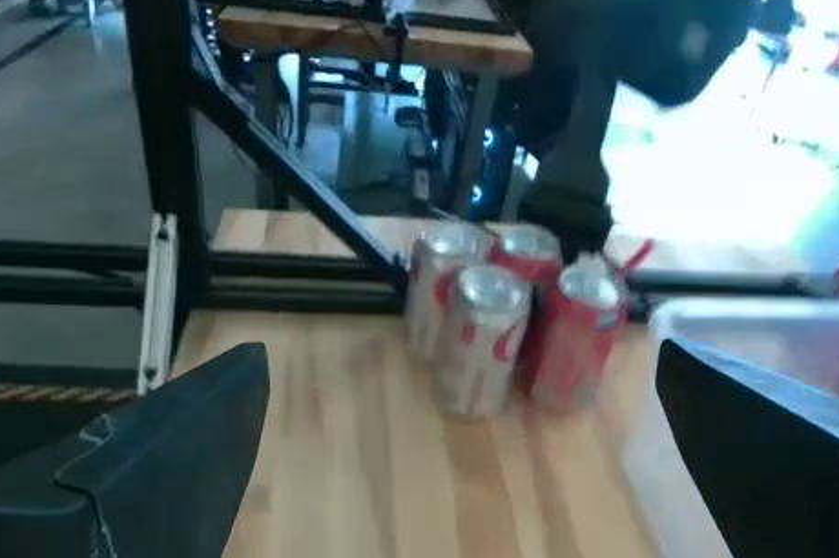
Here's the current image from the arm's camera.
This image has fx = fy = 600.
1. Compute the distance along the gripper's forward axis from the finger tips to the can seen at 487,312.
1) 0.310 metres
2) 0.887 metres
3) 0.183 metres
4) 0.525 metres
1
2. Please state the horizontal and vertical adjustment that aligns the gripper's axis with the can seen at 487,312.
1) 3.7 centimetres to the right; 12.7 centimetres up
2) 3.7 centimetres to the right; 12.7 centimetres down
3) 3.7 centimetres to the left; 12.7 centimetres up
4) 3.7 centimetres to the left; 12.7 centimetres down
2
